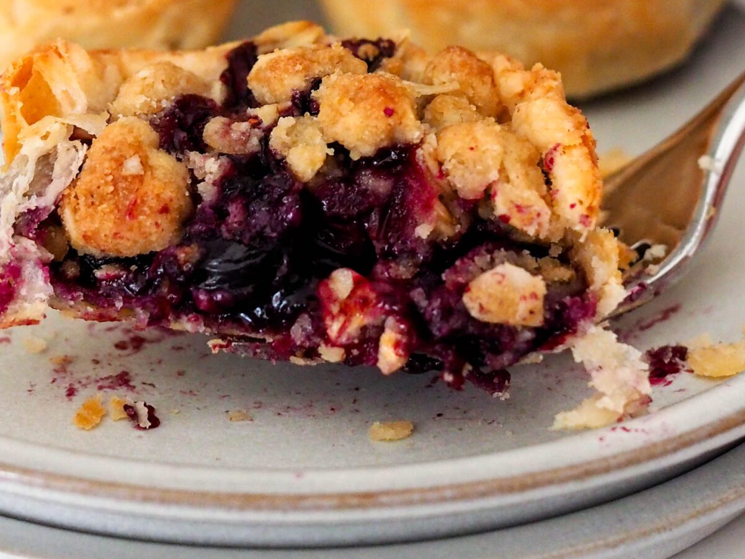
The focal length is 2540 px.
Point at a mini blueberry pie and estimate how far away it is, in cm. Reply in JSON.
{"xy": [304, 208], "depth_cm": 29.4}
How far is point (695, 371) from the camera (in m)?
0.298
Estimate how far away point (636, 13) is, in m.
0.379
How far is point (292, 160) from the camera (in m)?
0.296
